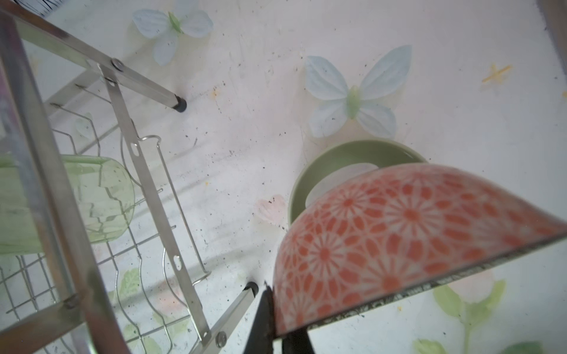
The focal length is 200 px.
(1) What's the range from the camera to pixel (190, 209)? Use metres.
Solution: 0.250
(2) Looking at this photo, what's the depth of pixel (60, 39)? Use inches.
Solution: 5.3
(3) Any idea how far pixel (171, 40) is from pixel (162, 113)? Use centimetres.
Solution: 8.7
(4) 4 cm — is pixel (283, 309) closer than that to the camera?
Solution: No.
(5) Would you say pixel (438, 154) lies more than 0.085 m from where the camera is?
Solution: Yes.
